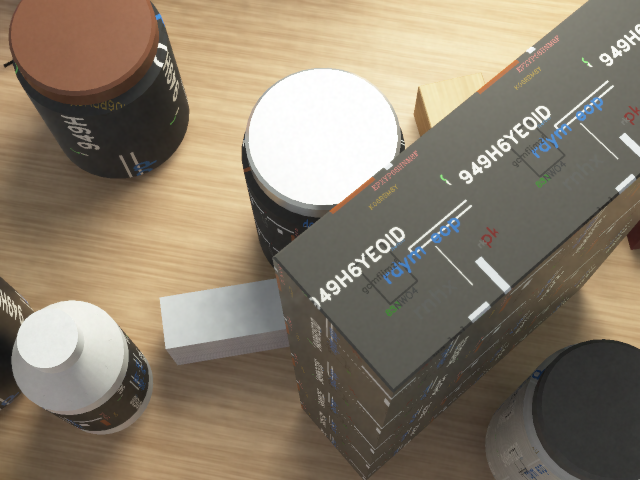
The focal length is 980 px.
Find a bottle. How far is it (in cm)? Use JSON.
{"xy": [82, 367], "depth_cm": 49.6}
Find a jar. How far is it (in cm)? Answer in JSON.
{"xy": [102, 81], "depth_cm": 53.8}
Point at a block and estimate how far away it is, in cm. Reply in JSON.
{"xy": [223, 322], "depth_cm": 56.6}
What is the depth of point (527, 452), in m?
0.472
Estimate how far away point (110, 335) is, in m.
0.514
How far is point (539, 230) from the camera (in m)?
0.315
